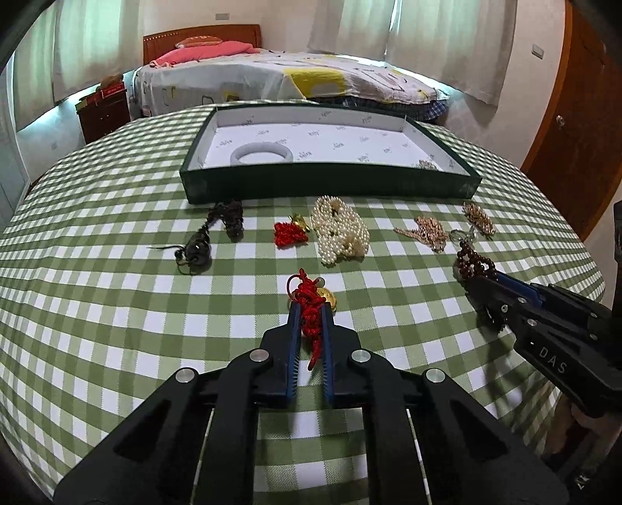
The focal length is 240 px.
**closer to camera: the spot at pixel x=170, y=265 or the spot at pixel x=296, y=334?**
the spot at pixel x=296, y=334

**Distance between the spot at pixel x=149, y=279 and the spot at pixel x=170, y=265 please
Use centimeters.**
1.9 centimetres

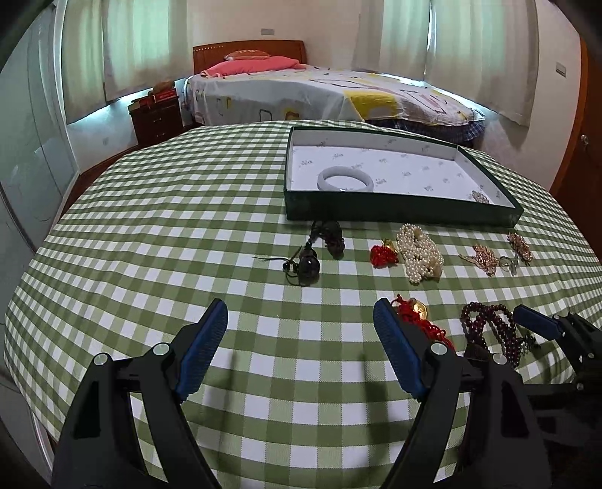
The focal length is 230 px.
**closer to camera: the spot at pixel x=416, y=360 or the spot at pixel x=286, y=89?**
the spot at pixel x=416, y=360

**Distance between the spot at pixel x=286, y=89 and the spot at pixel x=158, y=287 please
Use centimeters.**
76.1 centimetres

